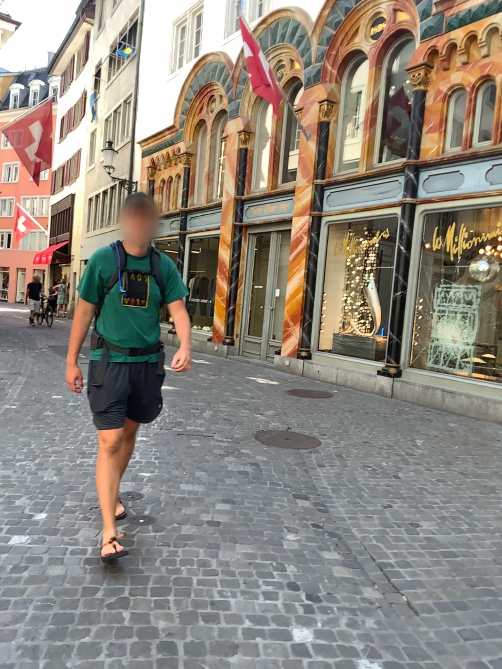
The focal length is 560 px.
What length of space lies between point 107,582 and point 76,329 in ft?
4.36

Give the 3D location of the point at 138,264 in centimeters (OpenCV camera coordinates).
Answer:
(-62, -38, 307)

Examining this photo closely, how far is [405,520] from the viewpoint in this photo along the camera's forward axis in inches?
148

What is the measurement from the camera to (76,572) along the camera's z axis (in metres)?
2.65

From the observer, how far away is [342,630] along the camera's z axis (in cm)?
241

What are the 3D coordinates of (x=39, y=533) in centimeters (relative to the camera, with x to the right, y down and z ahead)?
(-116, 110, 305)

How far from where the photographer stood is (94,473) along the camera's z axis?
12.1ft

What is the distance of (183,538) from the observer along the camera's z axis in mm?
3109

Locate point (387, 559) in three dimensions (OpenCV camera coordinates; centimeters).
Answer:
(76, 128, 314)

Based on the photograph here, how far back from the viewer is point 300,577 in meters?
2.82

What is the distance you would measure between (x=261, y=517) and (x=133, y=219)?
2.01 m

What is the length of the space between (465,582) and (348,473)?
1.79 metres

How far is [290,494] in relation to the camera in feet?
13.3

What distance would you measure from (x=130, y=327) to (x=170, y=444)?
218 cm

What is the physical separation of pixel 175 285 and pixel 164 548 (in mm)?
1436

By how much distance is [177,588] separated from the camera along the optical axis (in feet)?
8.46

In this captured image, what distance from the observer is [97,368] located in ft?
9.91
